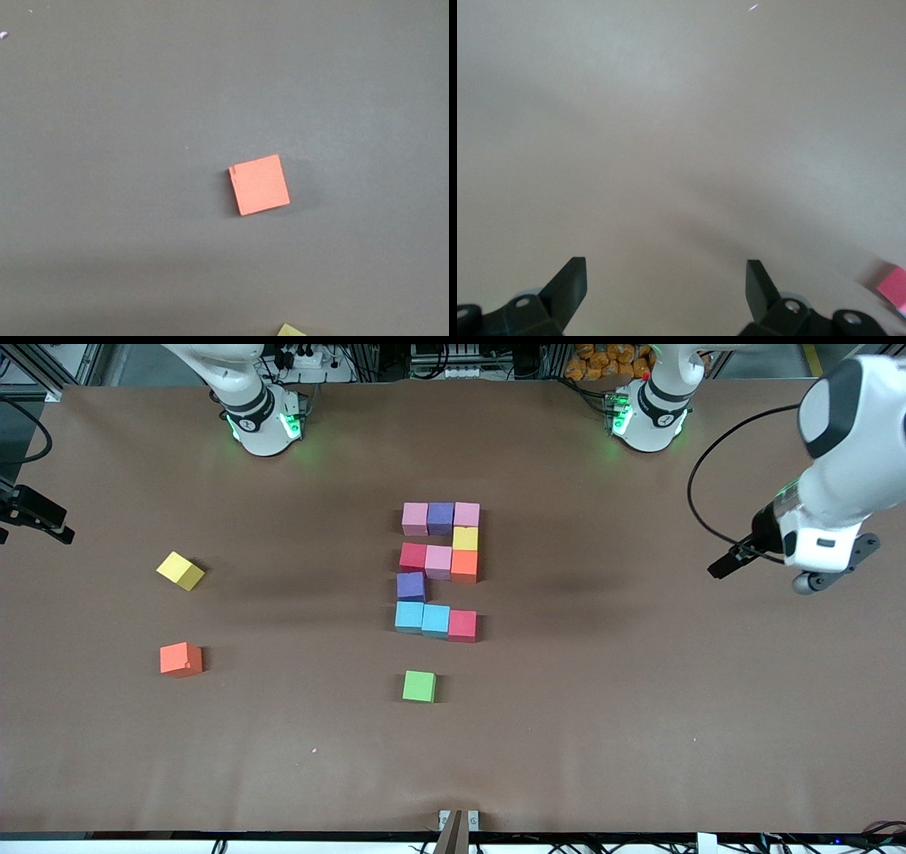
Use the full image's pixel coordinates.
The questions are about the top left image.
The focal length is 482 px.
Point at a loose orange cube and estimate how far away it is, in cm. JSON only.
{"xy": [258, 186], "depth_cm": 55.5}
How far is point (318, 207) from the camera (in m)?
0.620
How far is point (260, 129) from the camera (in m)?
0.614
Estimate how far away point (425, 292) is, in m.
0.627
